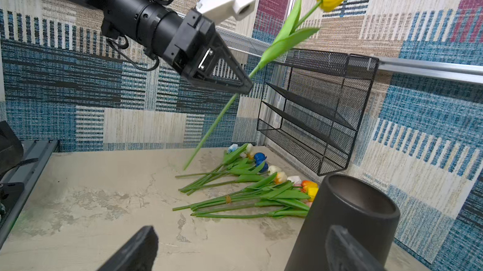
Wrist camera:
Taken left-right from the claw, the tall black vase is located 100 mm right.
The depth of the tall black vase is 187 mm.
